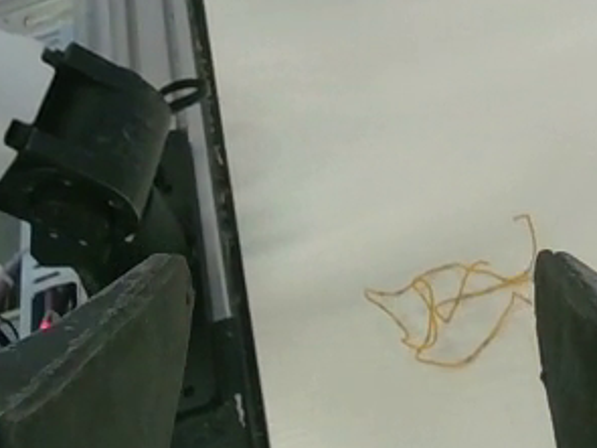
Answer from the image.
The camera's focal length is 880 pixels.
Is it the spot at (47, 146) or the spot at (324, 35) that's farther from the camera? Answer in JSON. Answer: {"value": "spot at (324, 35)"}
Estimate the distance between the camera and the spot at (486, 392). In centimeters, please. Answer in JSON. Answer: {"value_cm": 43.4}
From the camera's point of view, is the spot at (517, 120) more than 100 cm away? Answer in JSON. Answer: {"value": false}
Give an estimate of the distance between the spot at (81, 256) and the spot at (486, 392). In centimeters, please. Answer in JSON. Answer: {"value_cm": 21.1}
The spot at (55, 224) is how far from the spot at (494, 118)? In centimeters, please. Answer in JSON. Answer: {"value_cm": 26.5}
How far away from the viewer does the spot at (55, 224) sit? In centimeters, please. Answer in JSON. Answer: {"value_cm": 41.8}
